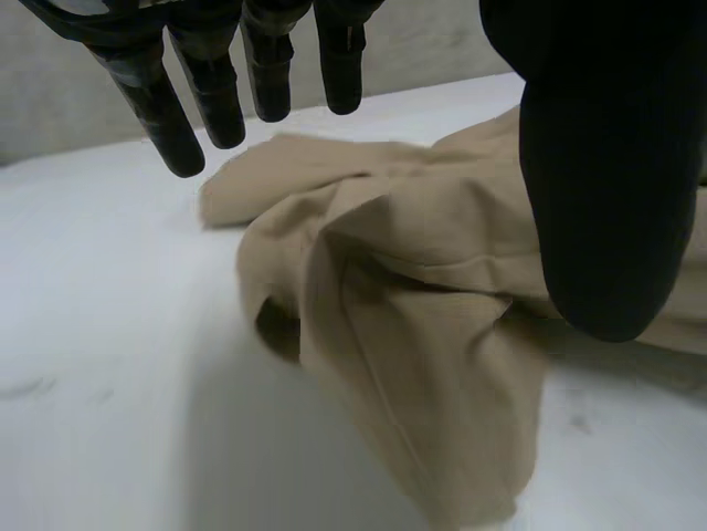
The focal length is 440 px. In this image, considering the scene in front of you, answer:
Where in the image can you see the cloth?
(419,311)

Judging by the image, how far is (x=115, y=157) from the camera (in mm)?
639

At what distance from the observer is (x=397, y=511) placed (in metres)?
0.164

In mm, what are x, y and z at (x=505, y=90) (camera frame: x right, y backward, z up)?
(246, -704, 292)

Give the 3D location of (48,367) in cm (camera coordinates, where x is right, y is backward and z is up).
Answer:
(-17.5, -24.5, -5.6)

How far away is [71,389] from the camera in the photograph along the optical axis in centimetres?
23.0

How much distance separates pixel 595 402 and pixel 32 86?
2.652 ft

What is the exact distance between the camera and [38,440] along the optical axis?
0.206m

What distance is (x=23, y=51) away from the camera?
24.25 inches

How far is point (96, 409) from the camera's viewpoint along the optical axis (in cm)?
21.8

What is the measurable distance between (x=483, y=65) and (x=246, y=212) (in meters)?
0.597

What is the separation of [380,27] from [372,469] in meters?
0.706

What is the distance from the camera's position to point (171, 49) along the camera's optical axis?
652 millimetres

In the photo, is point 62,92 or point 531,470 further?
point 62,92

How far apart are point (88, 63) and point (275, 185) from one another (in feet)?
1.560

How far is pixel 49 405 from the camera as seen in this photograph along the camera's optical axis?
22.3 centimetres

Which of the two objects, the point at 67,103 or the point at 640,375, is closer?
the point at 640,375

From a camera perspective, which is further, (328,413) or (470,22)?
(470,22)
